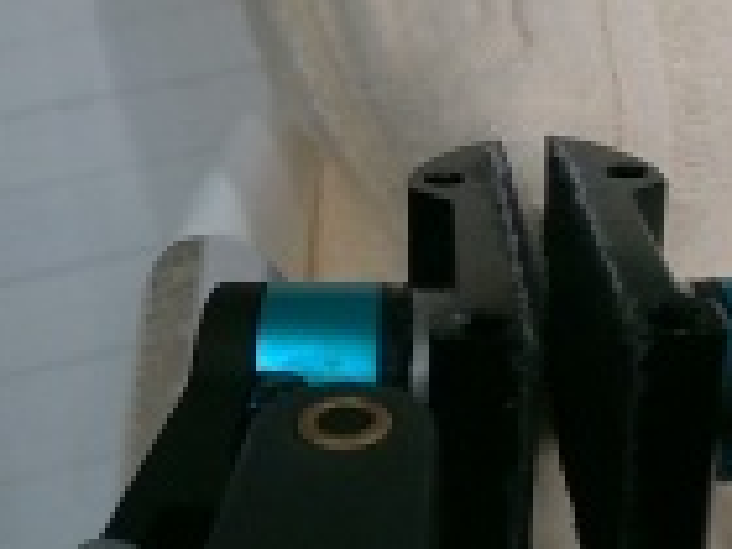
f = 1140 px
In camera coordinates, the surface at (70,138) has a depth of 231 mm.
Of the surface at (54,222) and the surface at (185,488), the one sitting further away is the surface at (54,222).
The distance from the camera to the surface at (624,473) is 83 mm.
